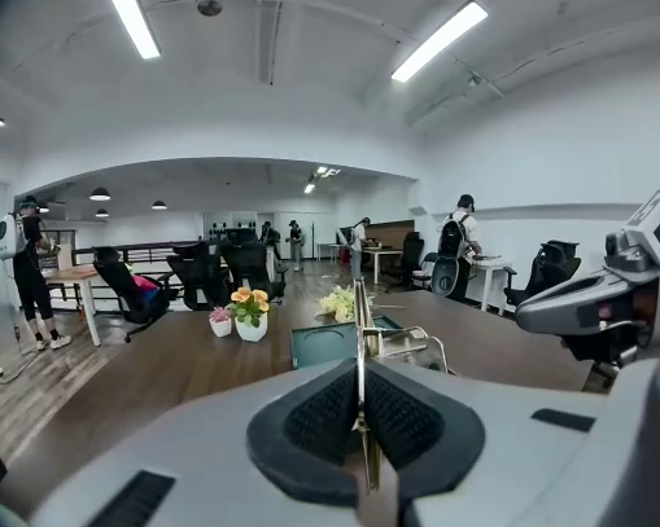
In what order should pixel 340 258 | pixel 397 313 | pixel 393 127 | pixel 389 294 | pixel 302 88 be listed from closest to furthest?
1. pixel 397 313
2. pixel 389 294
3. pixel 302 88
4. pixel 393 127
5. pixel 340 258

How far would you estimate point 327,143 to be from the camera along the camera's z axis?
2657 mm

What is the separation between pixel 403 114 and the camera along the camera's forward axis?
2816mm

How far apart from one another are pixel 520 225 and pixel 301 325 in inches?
107.37

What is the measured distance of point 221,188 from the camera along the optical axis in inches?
163.72

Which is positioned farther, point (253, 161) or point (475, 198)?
point (253, 161)

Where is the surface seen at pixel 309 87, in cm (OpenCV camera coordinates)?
(-39.8, -273.8, 243.2)

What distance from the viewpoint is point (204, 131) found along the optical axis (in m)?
2.198

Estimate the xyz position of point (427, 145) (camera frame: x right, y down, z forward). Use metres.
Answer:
(1.720, -2.159, 2.941)

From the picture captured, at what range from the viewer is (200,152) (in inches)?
88.19

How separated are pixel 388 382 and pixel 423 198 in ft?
11.860

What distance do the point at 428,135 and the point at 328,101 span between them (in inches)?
72.93

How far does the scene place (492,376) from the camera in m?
0.293

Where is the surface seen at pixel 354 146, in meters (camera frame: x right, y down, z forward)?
(0.353, -1.835, 2.767)

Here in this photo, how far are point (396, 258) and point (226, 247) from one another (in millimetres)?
3326

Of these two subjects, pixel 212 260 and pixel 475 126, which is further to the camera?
pixel 475 126

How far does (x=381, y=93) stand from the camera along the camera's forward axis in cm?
222.5

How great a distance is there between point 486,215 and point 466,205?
0.548 m

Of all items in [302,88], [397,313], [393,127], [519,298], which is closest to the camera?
[397,313]

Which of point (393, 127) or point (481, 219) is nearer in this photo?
point (481, 219)

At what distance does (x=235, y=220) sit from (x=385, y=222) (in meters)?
3.598

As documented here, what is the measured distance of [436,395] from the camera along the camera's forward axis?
0.192 feet

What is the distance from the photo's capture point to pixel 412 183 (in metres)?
3.285
